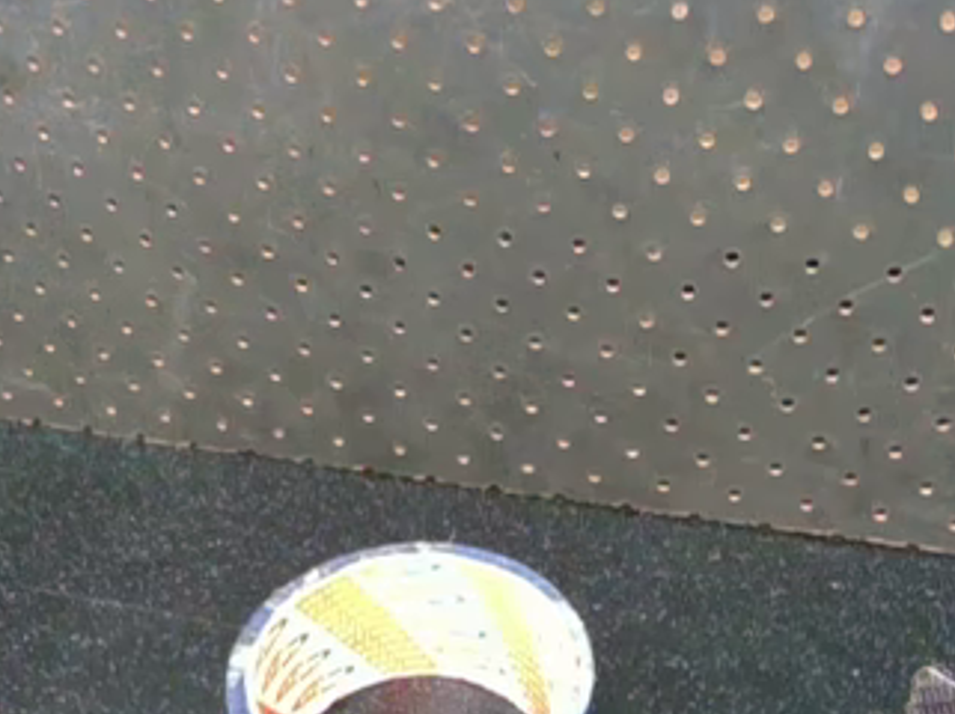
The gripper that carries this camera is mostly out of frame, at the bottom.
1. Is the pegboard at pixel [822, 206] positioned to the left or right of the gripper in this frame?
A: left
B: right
B
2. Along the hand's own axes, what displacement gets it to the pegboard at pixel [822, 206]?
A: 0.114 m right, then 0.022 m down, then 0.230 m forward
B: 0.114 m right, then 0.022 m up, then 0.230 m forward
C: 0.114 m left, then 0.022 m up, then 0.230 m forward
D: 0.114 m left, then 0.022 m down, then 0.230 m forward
A
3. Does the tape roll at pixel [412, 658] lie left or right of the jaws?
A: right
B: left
B
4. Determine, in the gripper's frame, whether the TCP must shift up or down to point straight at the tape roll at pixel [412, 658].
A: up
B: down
B
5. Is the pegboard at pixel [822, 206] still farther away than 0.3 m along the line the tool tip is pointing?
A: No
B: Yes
A
